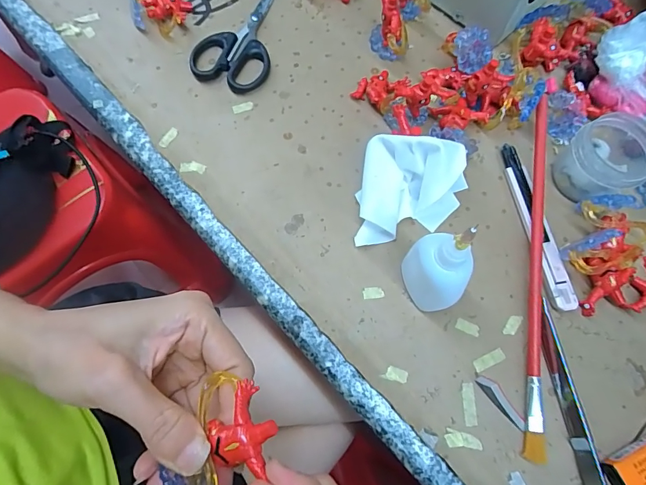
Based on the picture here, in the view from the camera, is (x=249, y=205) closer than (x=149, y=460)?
No

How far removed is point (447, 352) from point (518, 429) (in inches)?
2.42

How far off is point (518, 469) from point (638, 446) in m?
0.08

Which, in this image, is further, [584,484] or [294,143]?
[294,143]

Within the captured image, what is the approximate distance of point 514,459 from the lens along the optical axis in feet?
0.82

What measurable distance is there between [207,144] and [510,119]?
0.25 meters

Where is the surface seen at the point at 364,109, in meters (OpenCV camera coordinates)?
(0.035, -0.111, 0.338)

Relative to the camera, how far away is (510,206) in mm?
310

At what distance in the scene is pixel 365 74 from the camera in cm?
34.8

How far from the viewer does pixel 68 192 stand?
58.6 cm

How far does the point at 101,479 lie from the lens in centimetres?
30.9

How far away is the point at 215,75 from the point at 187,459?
288 mm

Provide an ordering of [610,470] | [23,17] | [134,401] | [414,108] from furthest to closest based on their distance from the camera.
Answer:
[23,17], [414,108], [610,470], [134,401]

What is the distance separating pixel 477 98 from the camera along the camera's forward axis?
12.98 inches

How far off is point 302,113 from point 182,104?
0.10 metres

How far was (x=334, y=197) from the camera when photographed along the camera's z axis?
0.31 meters

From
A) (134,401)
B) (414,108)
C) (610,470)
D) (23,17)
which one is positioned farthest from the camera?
(23,17)

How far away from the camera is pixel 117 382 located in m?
0.17

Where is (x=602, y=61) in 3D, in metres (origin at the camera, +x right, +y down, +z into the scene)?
(0.220, -0.142, 0.319)

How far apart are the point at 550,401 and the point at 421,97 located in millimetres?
226

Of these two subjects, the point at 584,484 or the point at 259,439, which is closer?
the point at 259,439

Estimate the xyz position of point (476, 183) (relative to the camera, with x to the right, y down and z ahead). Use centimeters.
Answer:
(12.0, -4.7, 31.7)

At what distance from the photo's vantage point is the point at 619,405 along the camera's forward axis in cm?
26.6
